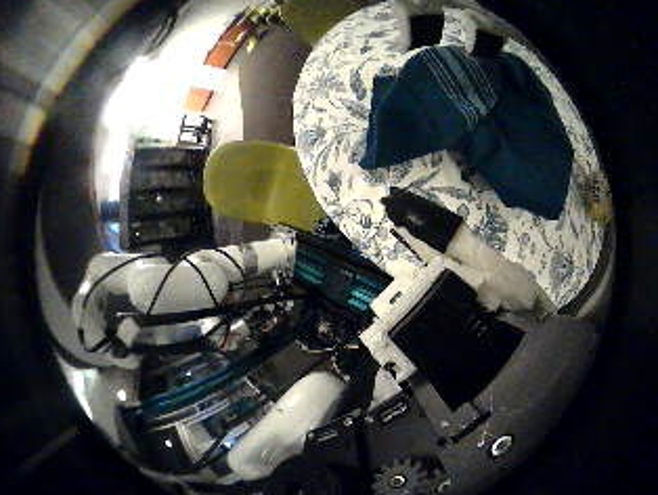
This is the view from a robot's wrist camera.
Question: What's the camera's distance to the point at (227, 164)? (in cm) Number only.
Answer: 67.0

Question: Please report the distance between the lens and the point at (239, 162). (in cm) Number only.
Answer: 70.4

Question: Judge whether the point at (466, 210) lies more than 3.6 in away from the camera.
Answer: Yes.

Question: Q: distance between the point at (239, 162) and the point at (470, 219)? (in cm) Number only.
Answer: 94.4

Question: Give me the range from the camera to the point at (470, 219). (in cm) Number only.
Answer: 19.5

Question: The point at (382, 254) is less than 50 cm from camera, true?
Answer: Yes.

